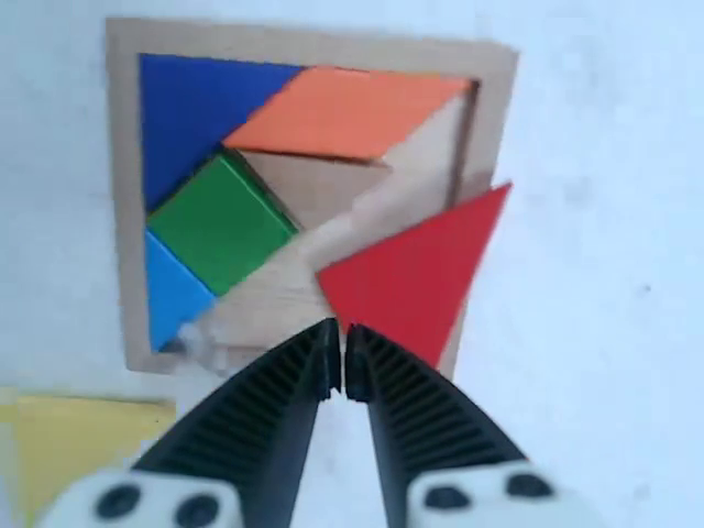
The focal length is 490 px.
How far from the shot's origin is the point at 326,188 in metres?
0.166

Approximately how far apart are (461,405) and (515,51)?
114 millimetres

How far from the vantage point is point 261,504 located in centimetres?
8.0

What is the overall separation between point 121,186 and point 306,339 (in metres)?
0.097

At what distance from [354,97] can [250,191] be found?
45 mm

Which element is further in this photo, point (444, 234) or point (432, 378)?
point (444, 234)

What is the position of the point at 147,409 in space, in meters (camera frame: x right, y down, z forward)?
(-0.087, 0.059, 0.202)

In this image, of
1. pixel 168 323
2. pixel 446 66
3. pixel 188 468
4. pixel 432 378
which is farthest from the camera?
pixel 168 323

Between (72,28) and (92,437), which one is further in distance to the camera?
(92,437)

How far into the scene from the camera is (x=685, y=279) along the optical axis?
0.597 feet

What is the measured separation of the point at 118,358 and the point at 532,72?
183mm

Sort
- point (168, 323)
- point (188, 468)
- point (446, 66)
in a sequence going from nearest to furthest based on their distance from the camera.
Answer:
point (188, 468), point (446, 66), point (168, 323)

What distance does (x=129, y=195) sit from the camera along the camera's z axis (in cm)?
17.1

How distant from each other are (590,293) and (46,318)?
20.5 centimetres

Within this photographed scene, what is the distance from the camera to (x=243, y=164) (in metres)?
0.163

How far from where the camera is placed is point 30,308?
18.9 cm

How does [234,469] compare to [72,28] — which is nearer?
[234,469]

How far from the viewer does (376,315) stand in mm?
183

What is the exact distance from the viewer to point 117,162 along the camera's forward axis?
167mm

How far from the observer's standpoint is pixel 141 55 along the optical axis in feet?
0.505

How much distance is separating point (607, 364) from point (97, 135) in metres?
0.204

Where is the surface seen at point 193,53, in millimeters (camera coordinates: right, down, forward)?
(-51, -64, 150)

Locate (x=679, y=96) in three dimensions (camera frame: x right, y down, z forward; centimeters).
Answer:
(10.1, -5.4, 15.9)
